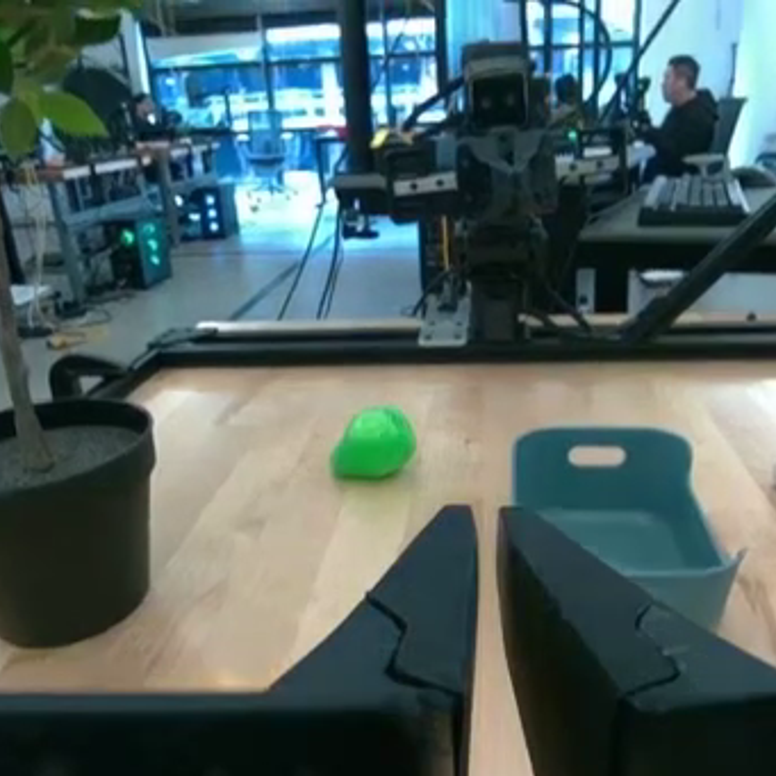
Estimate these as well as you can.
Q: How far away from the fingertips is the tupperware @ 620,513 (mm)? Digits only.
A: 360
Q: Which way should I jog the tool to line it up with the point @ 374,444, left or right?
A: left
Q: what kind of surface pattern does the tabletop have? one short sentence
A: It has a light wood grain in plank-like strips.
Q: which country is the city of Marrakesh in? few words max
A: Morocco
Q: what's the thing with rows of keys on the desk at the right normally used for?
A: typing on a computer
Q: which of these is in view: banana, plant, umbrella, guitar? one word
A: plant
